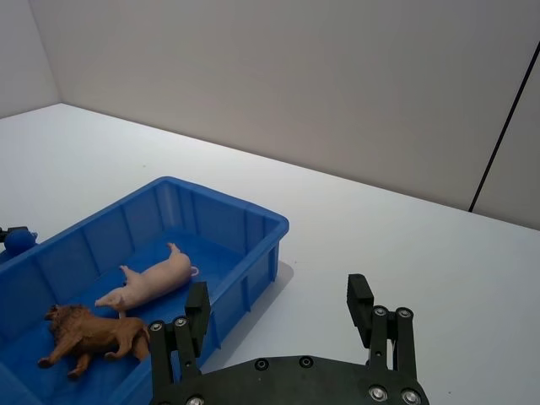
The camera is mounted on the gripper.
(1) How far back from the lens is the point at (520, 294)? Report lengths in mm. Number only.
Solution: 344
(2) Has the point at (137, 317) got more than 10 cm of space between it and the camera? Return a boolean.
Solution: true
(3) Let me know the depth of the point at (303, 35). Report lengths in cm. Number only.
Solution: 47.8
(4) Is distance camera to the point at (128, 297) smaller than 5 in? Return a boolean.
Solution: false
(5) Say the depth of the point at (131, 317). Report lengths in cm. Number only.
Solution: 29.3
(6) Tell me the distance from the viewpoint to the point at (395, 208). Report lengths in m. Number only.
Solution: 0.472
